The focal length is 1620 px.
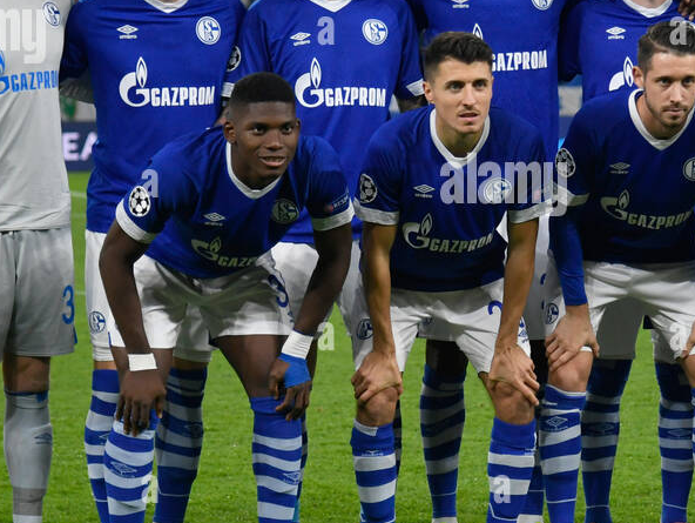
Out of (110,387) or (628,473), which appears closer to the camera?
(110,387)

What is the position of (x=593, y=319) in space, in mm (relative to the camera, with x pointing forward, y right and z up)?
(5890, 898, -211)

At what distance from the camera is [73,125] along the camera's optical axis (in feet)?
73.0

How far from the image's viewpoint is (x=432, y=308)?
576 centimetres

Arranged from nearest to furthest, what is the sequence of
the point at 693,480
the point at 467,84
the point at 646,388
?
the point at 467,84, the point at 693,480, the point at 646,388

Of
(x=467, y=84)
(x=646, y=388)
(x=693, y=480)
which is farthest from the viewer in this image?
(x=646, y=388)

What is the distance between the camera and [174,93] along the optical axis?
588 cm

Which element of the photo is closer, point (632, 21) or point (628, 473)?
point (632, 21)

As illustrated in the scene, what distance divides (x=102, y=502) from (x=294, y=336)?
3.74 feet

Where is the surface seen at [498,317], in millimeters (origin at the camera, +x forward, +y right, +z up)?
(5787, 539, -202)

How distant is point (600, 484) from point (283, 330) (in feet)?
4.46

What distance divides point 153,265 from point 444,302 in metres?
1.02

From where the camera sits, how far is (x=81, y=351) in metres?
10.9

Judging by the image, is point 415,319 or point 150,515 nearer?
point 415,319

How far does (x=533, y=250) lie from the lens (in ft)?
18.4

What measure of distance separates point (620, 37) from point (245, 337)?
1.86m

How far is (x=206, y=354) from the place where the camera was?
19.5 feet

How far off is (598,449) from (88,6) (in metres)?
2.47

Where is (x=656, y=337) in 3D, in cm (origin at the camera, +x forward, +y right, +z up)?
(601, 116, -29)

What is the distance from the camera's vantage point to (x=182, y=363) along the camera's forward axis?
603 centimetres

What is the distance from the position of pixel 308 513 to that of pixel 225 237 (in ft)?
5.93

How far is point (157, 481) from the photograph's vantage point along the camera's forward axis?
608 centimetres

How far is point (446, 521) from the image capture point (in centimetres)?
605
